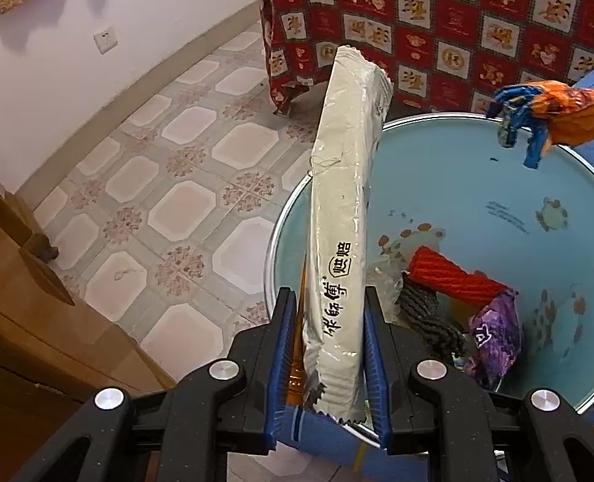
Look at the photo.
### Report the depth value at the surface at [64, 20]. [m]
1.015

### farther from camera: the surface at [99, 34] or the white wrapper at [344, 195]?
surface at [99, 34]

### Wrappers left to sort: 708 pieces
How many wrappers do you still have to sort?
708 pieces

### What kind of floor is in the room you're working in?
The floor is covered in pale tiles with a decorative pattern.

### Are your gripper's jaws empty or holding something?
Holding something

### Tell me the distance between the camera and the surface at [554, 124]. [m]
0.131

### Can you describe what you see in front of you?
My gripper is holding a long, pale wrapper with dark printed characters over a round, light blue surface with a pale rim. Several crumpled items, including a red one, a black one and a shiny purple wrapper, lie on that surface. Behind it are a patterned tile floor, a plain pale wall with a socket, and a red patterned cloth.

